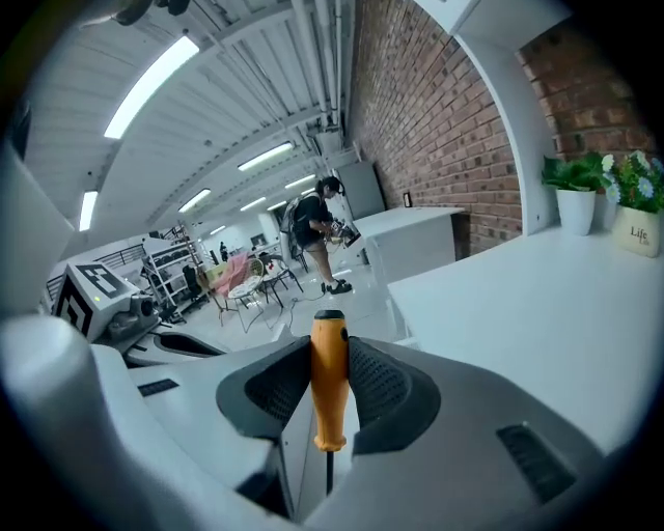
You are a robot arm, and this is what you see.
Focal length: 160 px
(1) Point to a screwdriver.
Solution: (329,389)
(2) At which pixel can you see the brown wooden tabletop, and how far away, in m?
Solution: No brown wooden tabletop visible.
(3) How far is it from the spot at pixel (230,149) over to the spot at pixel (360,301)? [m] No need to be exact.
Solution: 3.5
(4) What's the distance from my viewpoint to the spot at pixel (264,323)? [m] No need to be exact.
Solution: 1.8
